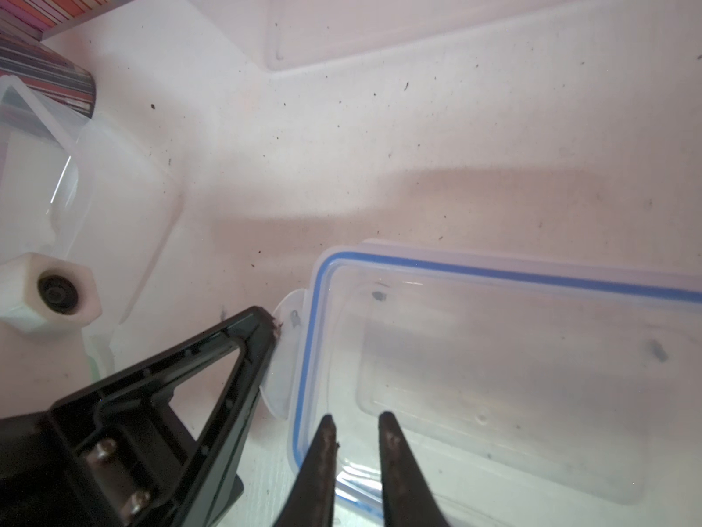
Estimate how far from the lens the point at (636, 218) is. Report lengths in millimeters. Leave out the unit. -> 119
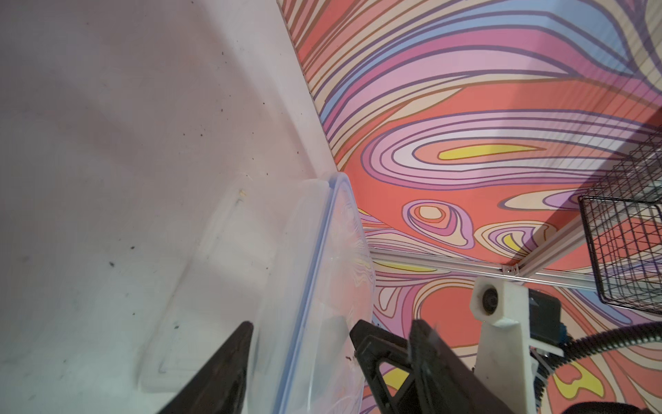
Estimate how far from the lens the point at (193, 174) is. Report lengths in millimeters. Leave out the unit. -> 144
